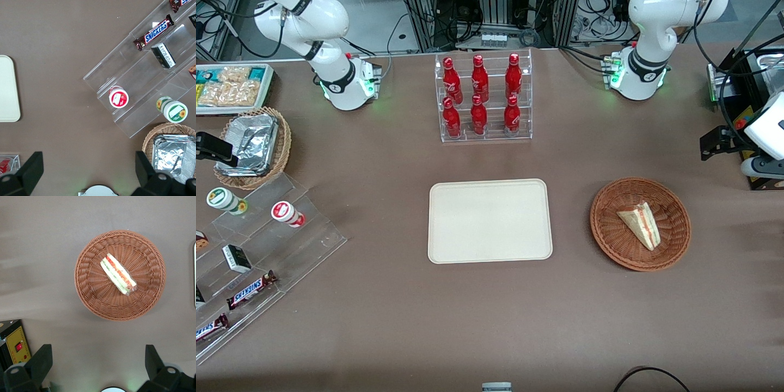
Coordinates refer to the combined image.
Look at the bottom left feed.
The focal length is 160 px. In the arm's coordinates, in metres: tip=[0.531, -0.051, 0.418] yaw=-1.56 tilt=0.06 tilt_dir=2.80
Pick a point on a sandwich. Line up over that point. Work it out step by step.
Sandwich: pixel (118, 273)
Where the gripper would land: (110, 285)
Gap right in the image: about 0.028 m
Gap up in the image: about 0.047 m
Image right, in the arm's axes = (cos(yaw), sin(yaw)) = (cos(-1.56), sin(-1.56)) = (0.011, -1.000)
Image up, in the arm's axes = (-sin(yaw), cos(yaw)) = (1.000, 0.011)
Move = gap right * image right + gap up * image up = 0.028 * (0.011, -1.000) + 0.047 * (1.000, 0.011) = (0.047, -0.027) m
Goal = tip + move = (0.531, -0.051) + (0.047, -0.027) = (0.578, -0.078) m
Length of the move = sqrt(0.047^2 + (-0.027)^2) = 0.054 m
Lined up before moving (within 0.02 m)? 0.054 >= 0.02, so no
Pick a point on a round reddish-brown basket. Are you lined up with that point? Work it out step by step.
Round reddish-brown basket: pixel (93, 291)
Where the gripper would land: (110, 285)
Gap right in the image: about -0.057 m
Gap up in the image: about -0.023 m
Image right, in the arm's axes = (cos(yaw), sin(yaw)) = (cos(-1.56), sin(-1.56)) = (0.011, -1.000)
Image up, in the arm's axes = (-sin(yaw), cos(yaw)) = (1.000, 0.011)
Move = gap right * image right + gap up * image up = -0.057 * (0.011, -1.000) + (-0.023) * (1.000, 0.011) = (-0.024, 0.057) m
Goal = tip + move = (0.531, -0.051) + (-0.024, 0.057) = (0.507, 0.006) m
Length of the move = sqrt((-0.024)^2 + 0.057^2) = 0.062 m
Lined up (within 0.02 m)? 0.062 >= 0.02, so no
